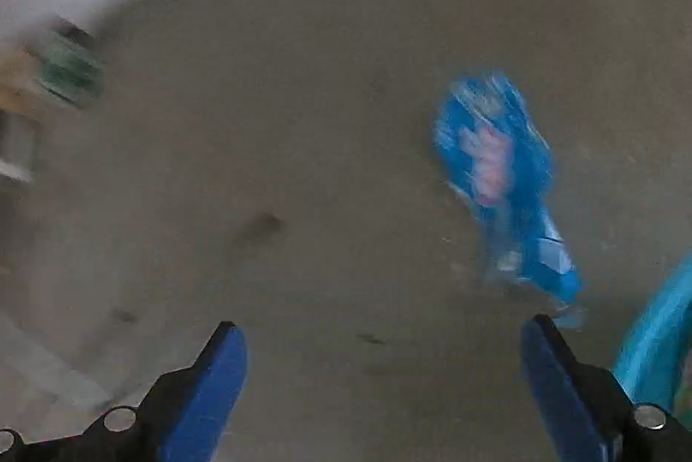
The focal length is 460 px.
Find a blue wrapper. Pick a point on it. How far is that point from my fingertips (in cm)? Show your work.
Where the fingertips would meet: at (383, 338), depth ≈ 12.9 cm
Blue wrapper: at (503, 180), depth ≈ 44.4 cm
Ahead = object depth − fingertip depth = 44.4 − 12.9 = 31.5 cm
Right of the fingertips ≈ 12.2 cm
Down from the fingertips ≈ -6.8 cm
Distance = √(ahead² + right² + down²) = √(31.5² + 12.2² + (-6.8)²) = 34.5 cm
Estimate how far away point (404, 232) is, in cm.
48.9
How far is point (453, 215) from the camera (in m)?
0.47
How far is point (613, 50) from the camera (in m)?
0.41
